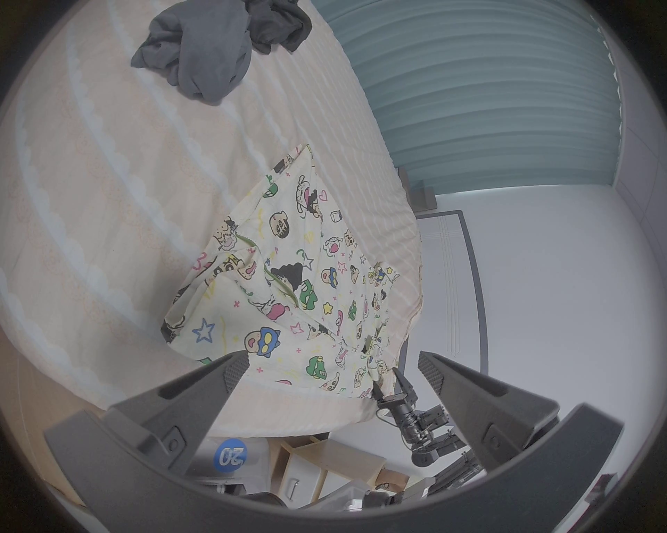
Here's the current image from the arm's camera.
Who is nearer to the camera, the spot at (386, 169) or the spot at (257, 238)? the spot at (257, 238)
What's the camera's distance to the spot at (291, 339)? 245 mm
I'd like the distance from the camera to the spot at (263, 177). 222 mm
Is the spot at (485, 214) at less than 800 mm from the camera? (Y/N) N
Where along the depth axis is the spot at (320, 128), counting from the camera? 363 mm
